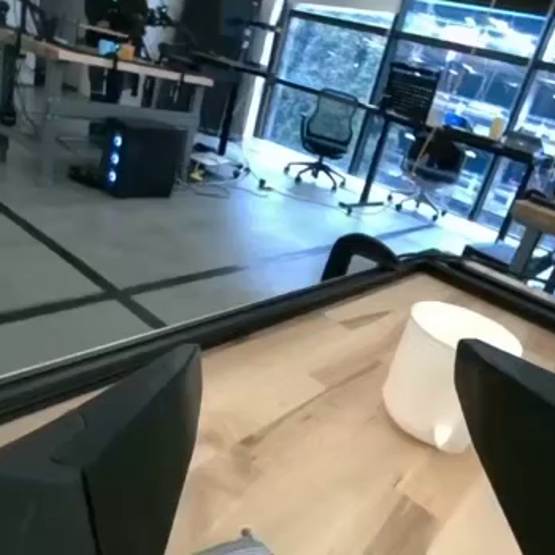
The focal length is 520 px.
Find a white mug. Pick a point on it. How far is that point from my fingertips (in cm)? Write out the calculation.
Where the fingertips would meet: pixel (327, 364), depth ≈ 11.0 cm
White mug: pixel (441, 373), depth ≈ 36.6 cm
Ahead = object depth - fingertip depth = 36.6 - 11.0 = 25.6 cm
Right of the fingertips ≈ 10.6 cm
Down from the fingertips ≈ 5.1 cm
Distance = √(ahead² + right² + down²) = √(25.6² + 10.6² + 5.1²) = 28.2 cm
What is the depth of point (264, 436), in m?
0.358
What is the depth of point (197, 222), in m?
3.387
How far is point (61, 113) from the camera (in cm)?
317.6
